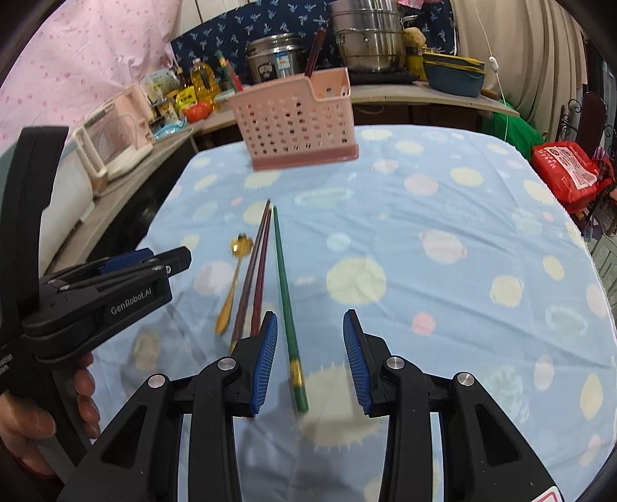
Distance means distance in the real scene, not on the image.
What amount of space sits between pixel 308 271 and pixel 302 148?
226mm

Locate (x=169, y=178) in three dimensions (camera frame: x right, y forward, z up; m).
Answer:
(-0.463, 0.655, 0.266)

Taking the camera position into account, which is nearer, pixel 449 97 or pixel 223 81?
pixel 449 97

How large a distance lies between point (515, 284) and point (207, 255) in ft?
1.126

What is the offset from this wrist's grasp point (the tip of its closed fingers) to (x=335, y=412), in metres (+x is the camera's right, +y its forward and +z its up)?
(0.017, 0.013, -0.071)

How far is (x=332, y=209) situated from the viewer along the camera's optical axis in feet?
0.923

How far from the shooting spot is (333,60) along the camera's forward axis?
90.5cm

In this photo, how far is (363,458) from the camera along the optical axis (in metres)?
0.115

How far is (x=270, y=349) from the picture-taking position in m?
0.101

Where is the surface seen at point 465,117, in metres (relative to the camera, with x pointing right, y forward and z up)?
(0.562, 0.618, 0.513)

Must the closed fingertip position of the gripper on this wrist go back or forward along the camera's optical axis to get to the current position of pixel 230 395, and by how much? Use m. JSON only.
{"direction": "back", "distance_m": 0.064}

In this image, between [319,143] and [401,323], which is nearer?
[401,323]

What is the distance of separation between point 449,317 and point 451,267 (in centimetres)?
5.3

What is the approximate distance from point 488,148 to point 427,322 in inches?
15.80

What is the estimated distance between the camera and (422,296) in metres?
0.186

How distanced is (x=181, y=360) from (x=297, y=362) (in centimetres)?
11.6

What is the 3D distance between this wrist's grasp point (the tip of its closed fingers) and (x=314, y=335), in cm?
6.2

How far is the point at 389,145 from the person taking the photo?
372 mm

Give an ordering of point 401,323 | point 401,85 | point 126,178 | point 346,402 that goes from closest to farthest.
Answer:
point 346,402
point 401,323
point 126,178
point 401,85

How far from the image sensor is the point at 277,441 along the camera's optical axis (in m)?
0.134

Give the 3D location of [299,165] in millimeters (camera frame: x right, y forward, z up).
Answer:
(-18, 373, 154)

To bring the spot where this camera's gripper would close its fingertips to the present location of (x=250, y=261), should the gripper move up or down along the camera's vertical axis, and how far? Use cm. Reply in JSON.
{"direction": "up", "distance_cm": 3.5}

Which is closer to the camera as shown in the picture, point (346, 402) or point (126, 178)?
point (346, 402)

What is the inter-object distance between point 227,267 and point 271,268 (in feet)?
0.181

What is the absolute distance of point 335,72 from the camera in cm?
29.2

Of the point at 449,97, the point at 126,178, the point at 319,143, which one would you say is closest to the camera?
the point at 319,143

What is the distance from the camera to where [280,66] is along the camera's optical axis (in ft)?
2.324
